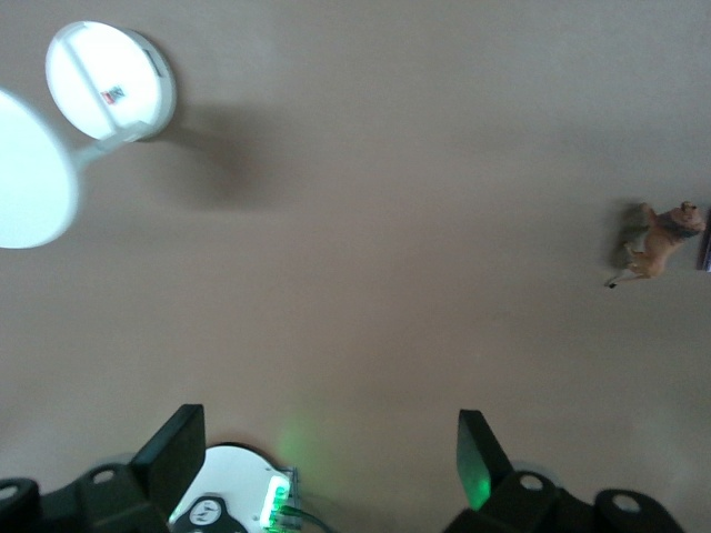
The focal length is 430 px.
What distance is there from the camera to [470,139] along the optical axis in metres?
0.48

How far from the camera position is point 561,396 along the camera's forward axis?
62.8 centimetres

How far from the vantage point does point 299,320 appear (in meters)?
0.59

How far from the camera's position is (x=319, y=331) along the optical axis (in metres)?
0.60

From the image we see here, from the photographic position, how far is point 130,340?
2.047 feet

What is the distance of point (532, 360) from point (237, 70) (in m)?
0.53

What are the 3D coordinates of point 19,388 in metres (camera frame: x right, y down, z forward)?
(-0.536, 0.184, 0.674)

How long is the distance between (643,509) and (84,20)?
599mm

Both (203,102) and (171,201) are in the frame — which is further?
(171,201)

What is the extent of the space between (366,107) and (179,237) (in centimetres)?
28.6

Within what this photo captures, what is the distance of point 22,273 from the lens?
1.924ft

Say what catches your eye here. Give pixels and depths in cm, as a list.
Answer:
- lion (658, 238): 47.4 cm

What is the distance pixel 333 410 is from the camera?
65.8cm

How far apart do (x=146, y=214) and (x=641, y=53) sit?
0.59 m

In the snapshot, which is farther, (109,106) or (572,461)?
(572,461)

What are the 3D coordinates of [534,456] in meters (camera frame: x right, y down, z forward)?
(0.279, 0.295, 0.678)

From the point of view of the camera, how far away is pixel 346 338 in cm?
60.3

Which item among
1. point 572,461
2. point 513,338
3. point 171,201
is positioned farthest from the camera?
point 572,461
